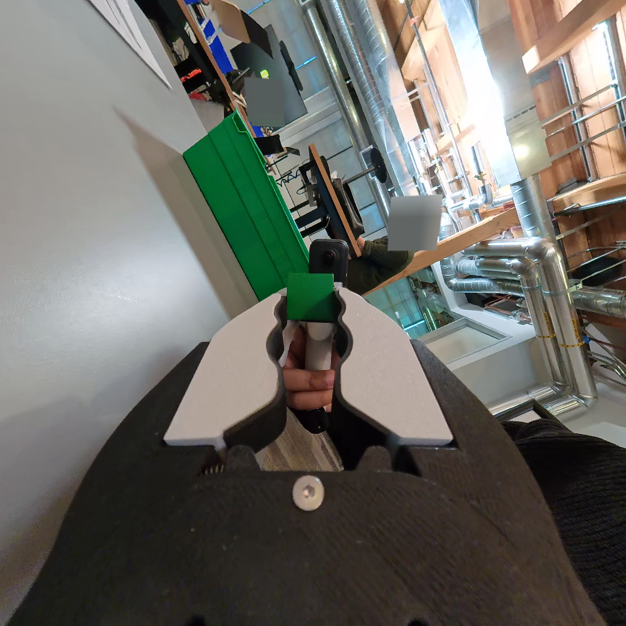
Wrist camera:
[INFO] distance camera to pixel x=583, y=219 (metres): 2.63
[INFO] real distance pixel x=327, y=219 to pixel x=0, y=320 (metres): 2.51
[INFO] pixel x=327, y=219 or pixel x=41, y=208 farther away: pixel x=327, y=219
